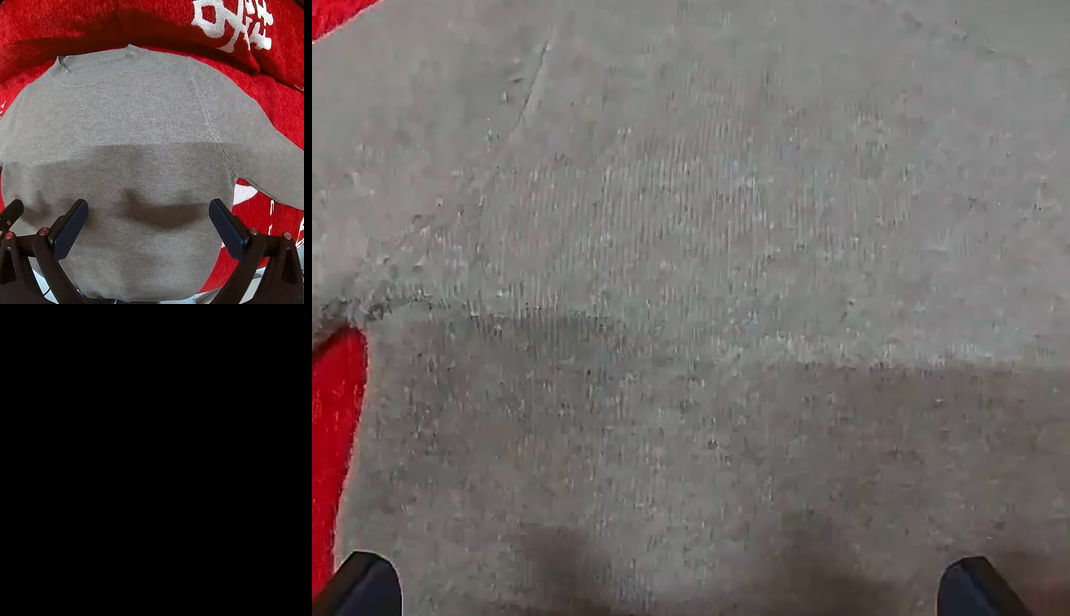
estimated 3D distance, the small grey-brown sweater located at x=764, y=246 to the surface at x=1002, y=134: 9.7 centimeters
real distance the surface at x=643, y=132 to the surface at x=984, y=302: 11.7 centimeters
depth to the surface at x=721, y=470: 17.2 centimeters
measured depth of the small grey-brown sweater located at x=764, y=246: 18.7 centimeters
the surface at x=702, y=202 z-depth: 19.0 centimeters
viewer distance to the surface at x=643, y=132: 19.7 centimeters
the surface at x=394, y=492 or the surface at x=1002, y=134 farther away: the surface at x=1002, y=134
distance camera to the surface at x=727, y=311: 18.1 centimeters
